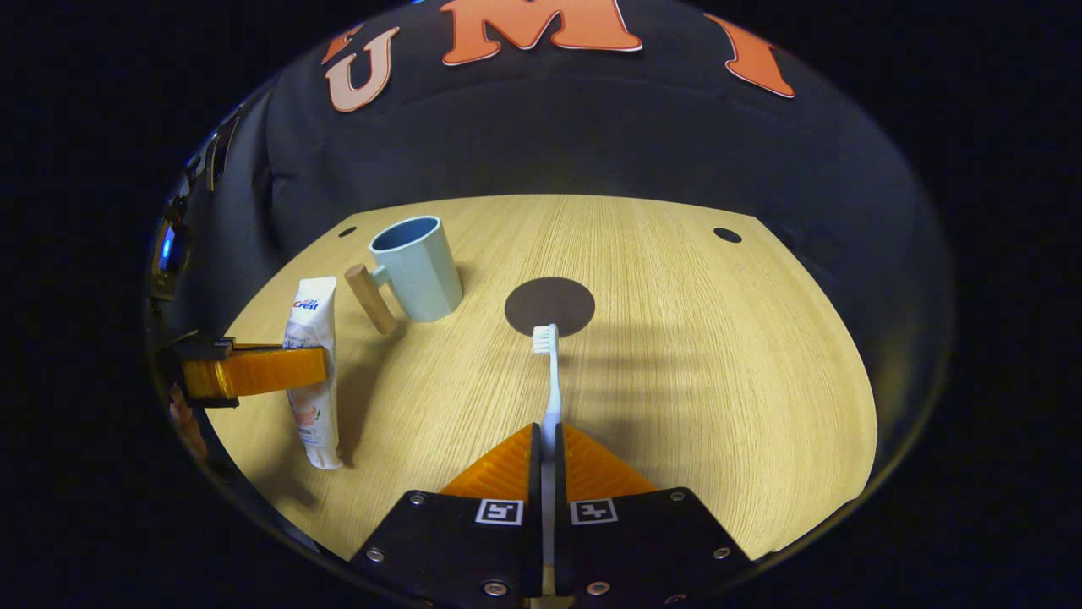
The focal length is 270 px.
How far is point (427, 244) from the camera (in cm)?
21.3
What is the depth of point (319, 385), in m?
0.130
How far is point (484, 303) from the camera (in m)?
0.277
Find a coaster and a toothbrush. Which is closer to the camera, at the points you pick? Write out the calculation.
Coaster: at (549, 306), depth: about 26.7 cm
Toothbrush: at (554, 404), depth: about 15.0 cm
Depths: 15.0 < 26.7
Answer: toothbrush
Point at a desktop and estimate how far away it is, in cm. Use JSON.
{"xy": [718, 381], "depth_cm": 18.6}
